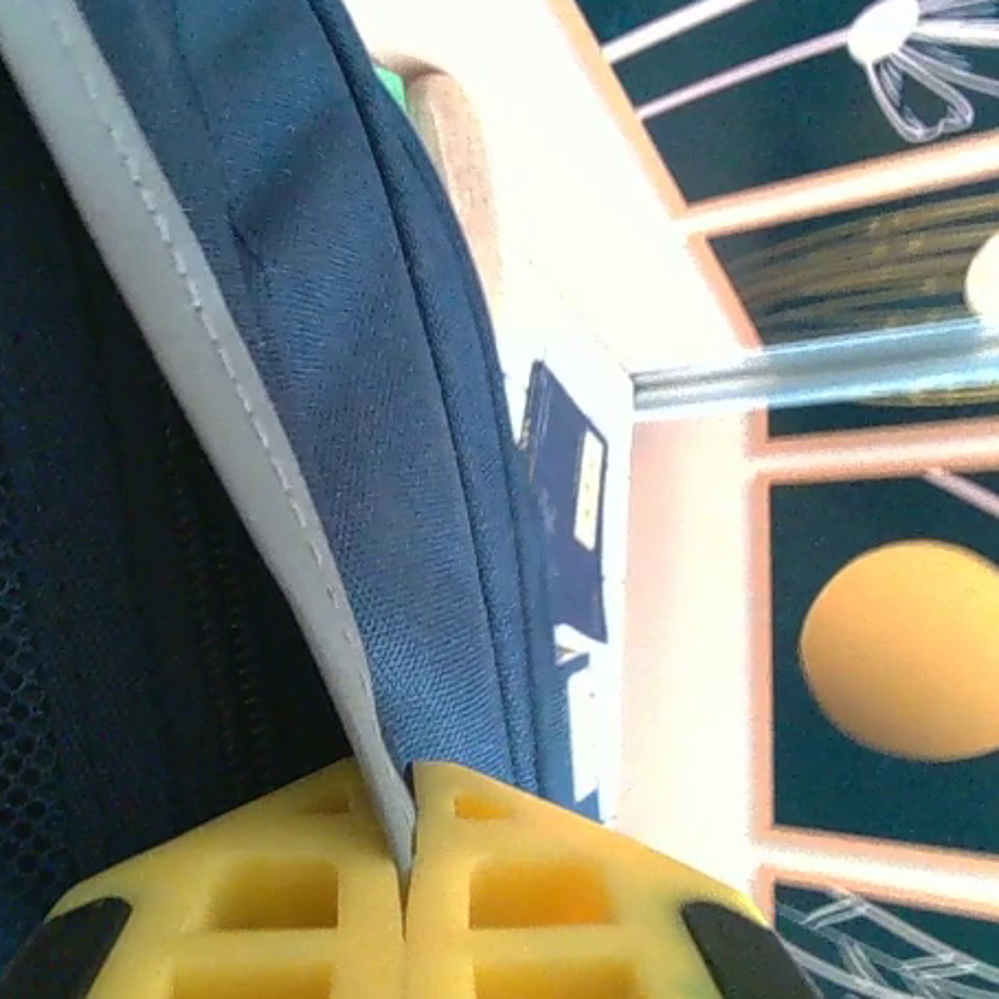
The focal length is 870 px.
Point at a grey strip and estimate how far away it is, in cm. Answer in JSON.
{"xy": [894, 363], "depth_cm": 76.9}
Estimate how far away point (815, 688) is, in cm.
75.1
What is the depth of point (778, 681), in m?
0.77
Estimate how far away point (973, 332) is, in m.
0.73
